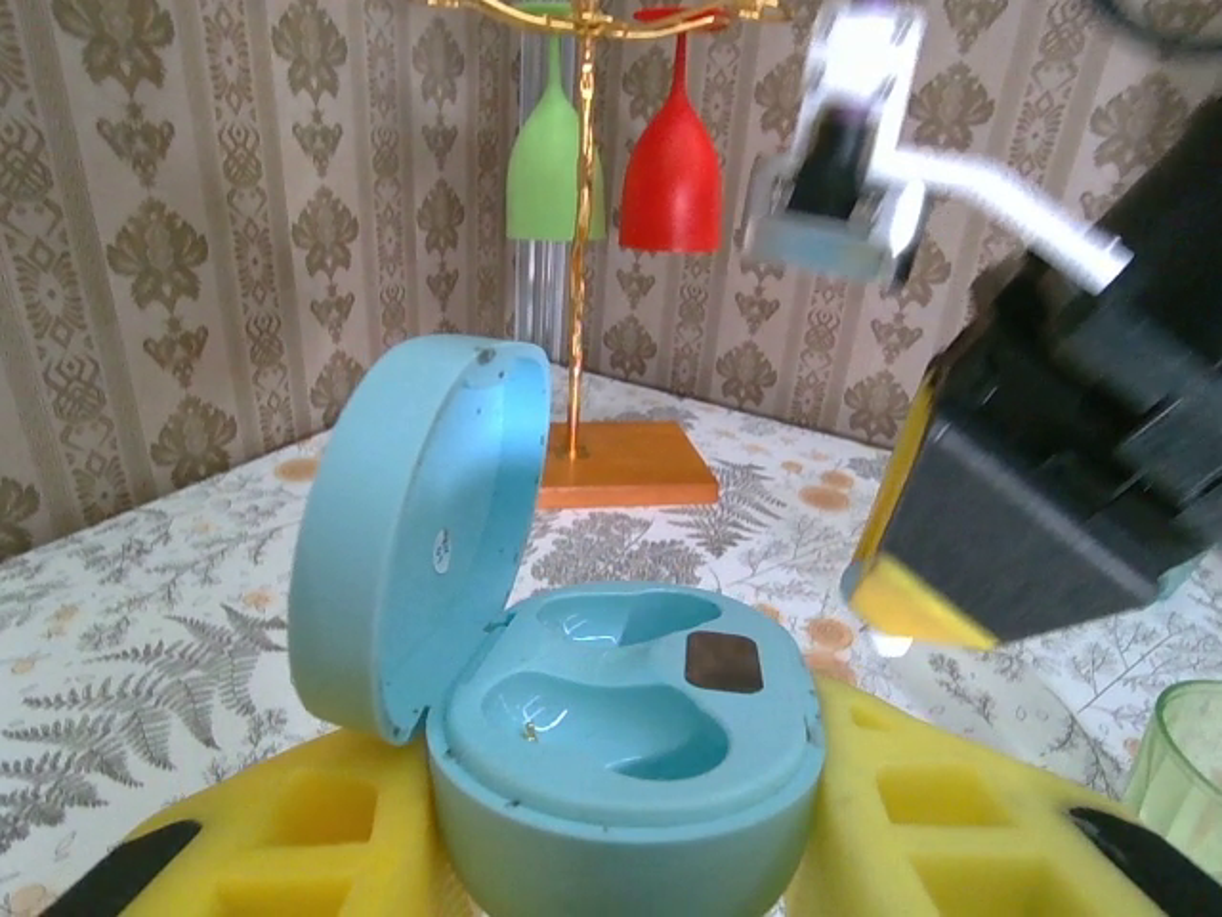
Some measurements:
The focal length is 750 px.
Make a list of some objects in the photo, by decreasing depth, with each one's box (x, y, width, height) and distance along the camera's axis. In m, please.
gold glass holder stand: [426, 0, 361, 508], 0.580 m
clear green glass: [506, 2, 99, 241], 0.576 m

